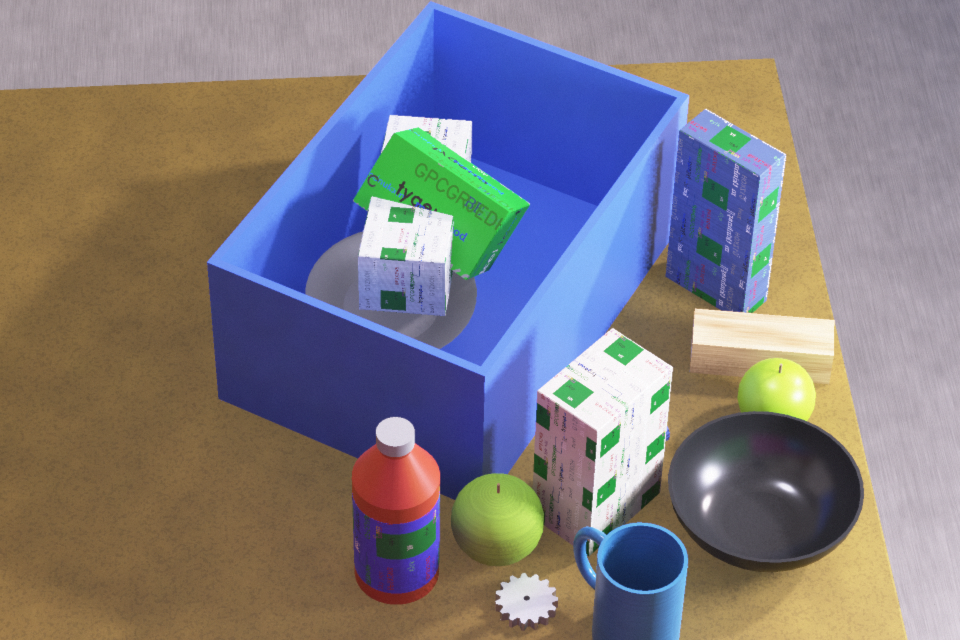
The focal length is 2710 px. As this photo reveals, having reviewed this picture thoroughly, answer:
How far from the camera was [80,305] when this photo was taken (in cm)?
243.2

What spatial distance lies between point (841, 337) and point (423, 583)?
118.7cm

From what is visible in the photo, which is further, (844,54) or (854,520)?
(844,54)

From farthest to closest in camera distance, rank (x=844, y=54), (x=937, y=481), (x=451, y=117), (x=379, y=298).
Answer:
(x=844, y=54) → (x=937, y=481) → (x=451, y=117) → (x=379, y=298)

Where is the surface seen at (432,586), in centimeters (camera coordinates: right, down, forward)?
(-3.9, 21.8, 221.8)

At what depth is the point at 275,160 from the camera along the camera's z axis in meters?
2.56

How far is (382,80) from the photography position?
7.908 feet

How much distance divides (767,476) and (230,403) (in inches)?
18.42

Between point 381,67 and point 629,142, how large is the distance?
0.24 metres

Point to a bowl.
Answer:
(765, 490)

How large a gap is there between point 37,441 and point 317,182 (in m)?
0.33

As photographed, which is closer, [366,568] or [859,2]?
[366,568]

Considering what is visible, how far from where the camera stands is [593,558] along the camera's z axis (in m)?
2.24

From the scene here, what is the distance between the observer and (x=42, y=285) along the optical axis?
2.45m

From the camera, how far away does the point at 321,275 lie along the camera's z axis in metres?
2.35

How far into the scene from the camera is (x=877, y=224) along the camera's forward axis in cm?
340.2

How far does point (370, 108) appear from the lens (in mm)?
2409

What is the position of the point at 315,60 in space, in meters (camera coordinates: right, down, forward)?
(-0.218, -0.345, 3.597)
